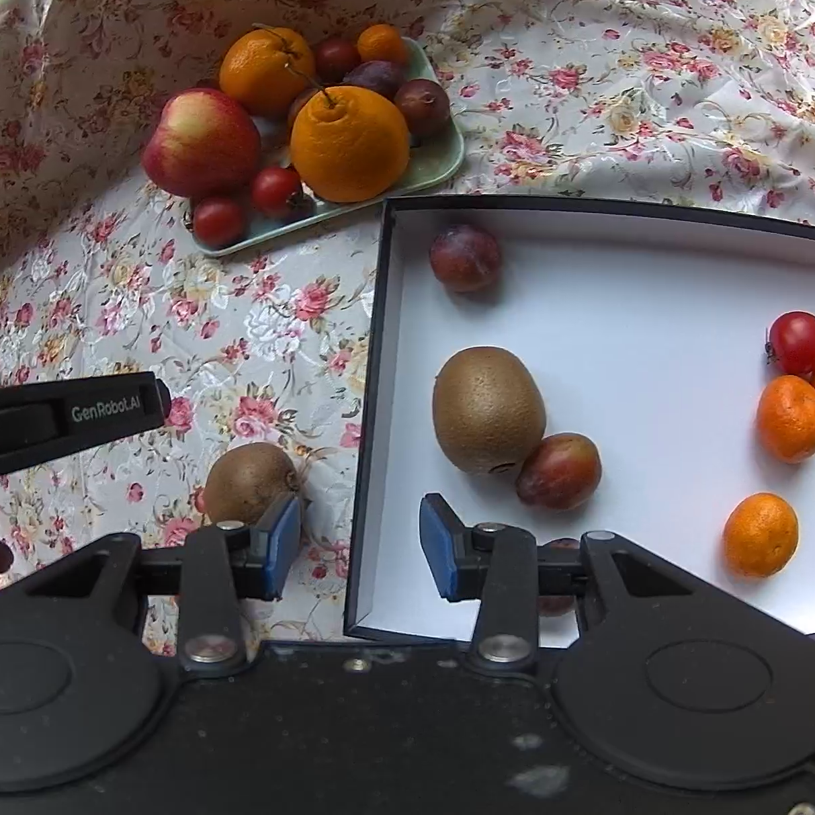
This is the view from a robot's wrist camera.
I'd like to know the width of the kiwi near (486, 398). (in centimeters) 4.8 cm wide.
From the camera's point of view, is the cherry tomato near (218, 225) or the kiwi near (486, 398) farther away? The more distant is the cherry tomato.
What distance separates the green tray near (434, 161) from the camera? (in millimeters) The depth is 286 mm.
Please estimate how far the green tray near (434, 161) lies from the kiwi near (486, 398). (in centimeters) Just about 16.3 cm.
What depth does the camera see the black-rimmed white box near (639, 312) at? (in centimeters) Approximately 23.5 cm.
